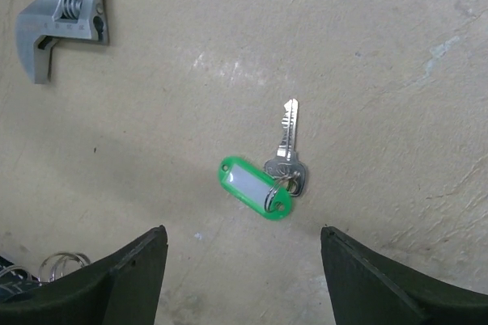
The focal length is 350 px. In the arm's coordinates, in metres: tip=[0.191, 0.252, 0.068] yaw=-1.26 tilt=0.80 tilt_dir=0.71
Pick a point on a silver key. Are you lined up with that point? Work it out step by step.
Silver key: at (286, 164)
Where the gripper would land, going straight down: (279, 208)
Error right in the picture ~ 0.004 m
Error up in the picture ~ 0.024 m
Picture right, in the arm's axes = (cos(yaw), sin(yaw)) = (cos(-1.26), sin(-1.26)) = (0.306, -0.952)
Picture up, in the arm's axes = (-sin(yaw), cos(yaw)) = (0.952, 0.306)
Move = error right * picture right + error up * picture up = 0.004 * (0.306, -0.952) + 0.024 * (0.952, 0.306) = (0.024, 0.004) m
Target = tip + move = (0.191, 0.252) + (0.024, 0.004) = (0.215, 0.256) m
Distance to move = sqrt(0.024**2 + 0.004**2) = 0.024 m
Lined up (within 0.02 m)? 0.024 >= 0.02, so no
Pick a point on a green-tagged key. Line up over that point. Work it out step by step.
Green-tagged key: at (248, 182)
Where the gripper would land, going straight down: (279, 208)
Error right in the picture ~ -0.018 m
Error up in the picture ~ 0.014 m
Picture right, in the arm's axes = (cos(yaw), sin(yaw)) = (cos(-1.26), sin(-1.26)) = (0.306, -0.952)
Picture up, in the arm's axes = (-sin(yaw), cos(yaw)) = (0.952, 0.306)
Move = error right * picture right + error up * picture up = -0.018 * (0.306, -0.952) + 0.014 * (0.952, 0.306) = (0.008, 0.021) m
Target = tip + move = (0.191, 0.252) + (0.008, 0.021) = (0.199, 0.273) m
Distance to move = sqrt(0.008**2 + 0.021**2) = 0.022 m
Lined up already (within 0.02 m)? 0.022 >= 0.02, so no
